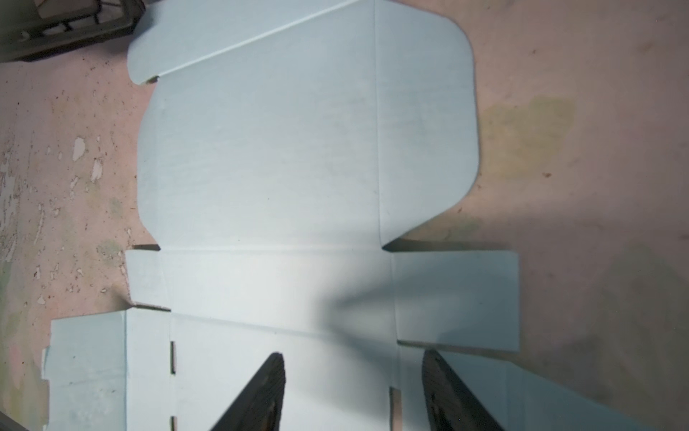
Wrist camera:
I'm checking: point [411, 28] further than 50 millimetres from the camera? Yes
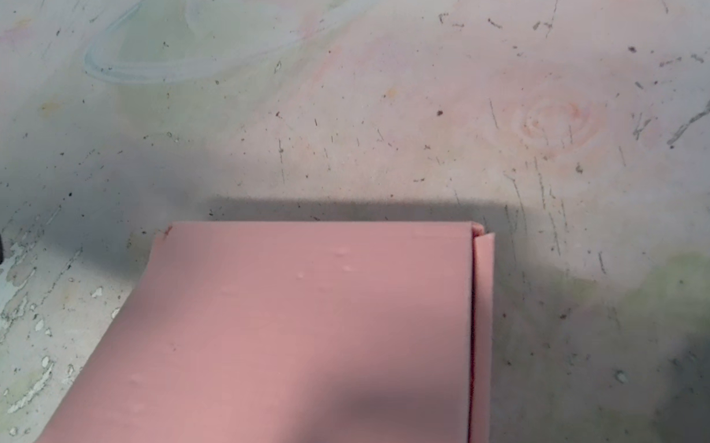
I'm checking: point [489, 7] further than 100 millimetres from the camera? Yes
